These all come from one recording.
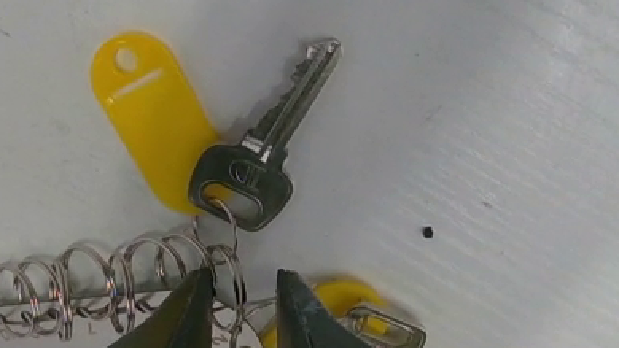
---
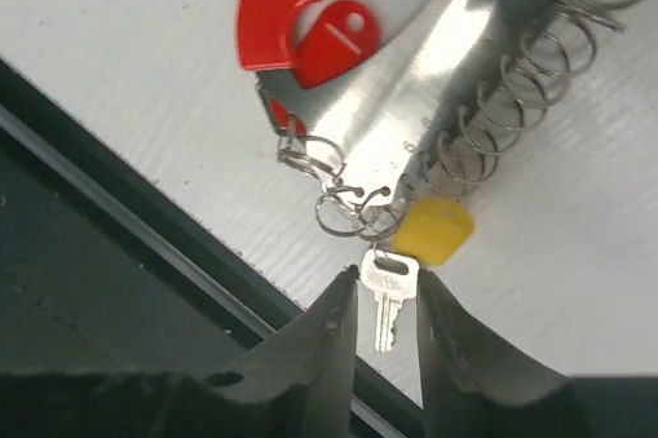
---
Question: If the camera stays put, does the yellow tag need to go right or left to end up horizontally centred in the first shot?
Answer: right

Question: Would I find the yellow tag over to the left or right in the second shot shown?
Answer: right

